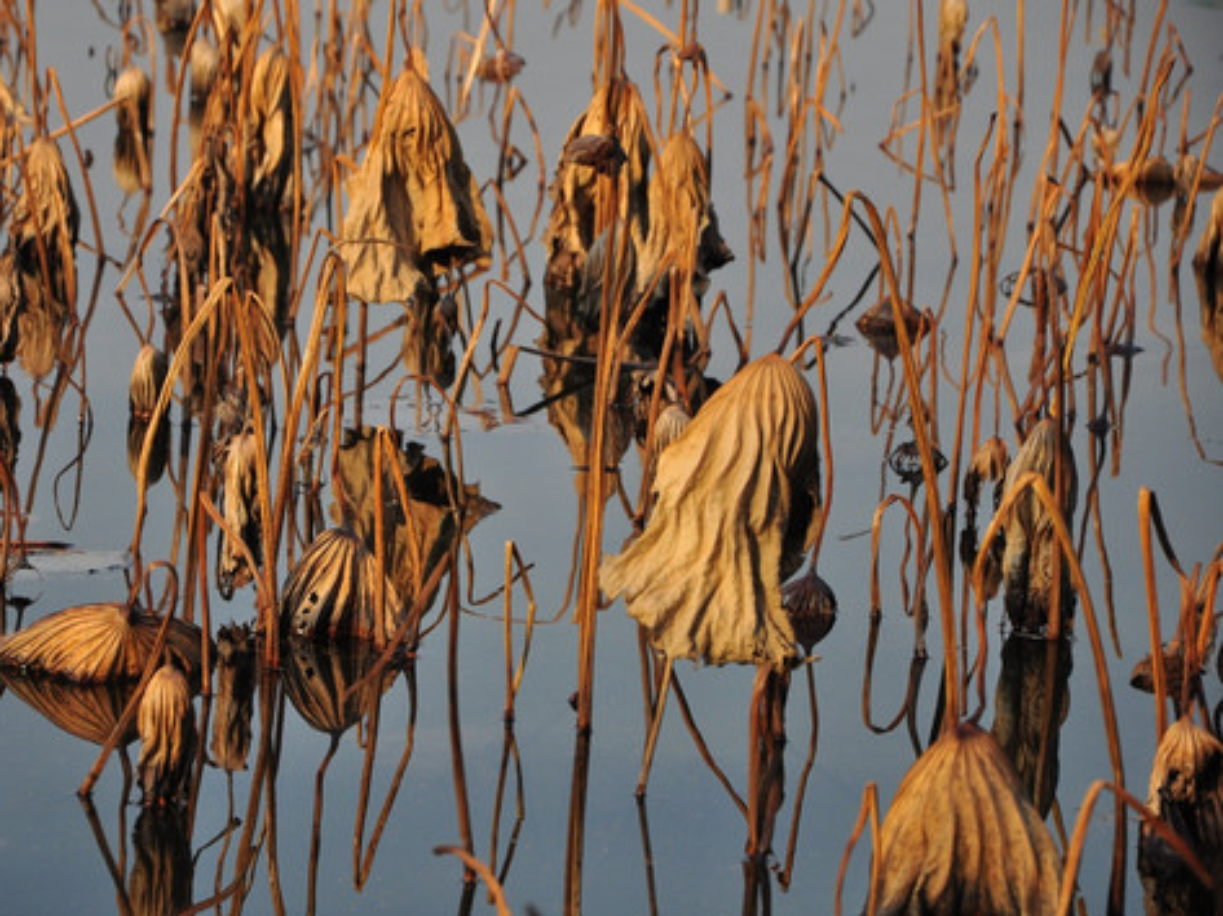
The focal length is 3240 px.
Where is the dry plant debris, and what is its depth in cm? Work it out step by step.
Location: (727, 523)
Edge pixels: (686, 655), (782, 358)
Apparent size = sqrt((782 - 686)^2 + (655 - 358)^2) = 312 px
Physical size ≈ 28.0 cm
Distance from the camera = focal length * physical size / apparent size = 3240 * 28.0 / 312 = 290.8 cm
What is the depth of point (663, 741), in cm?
349.5
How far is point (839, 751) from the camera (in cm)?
349.3
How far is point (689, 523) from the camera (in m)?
2.916
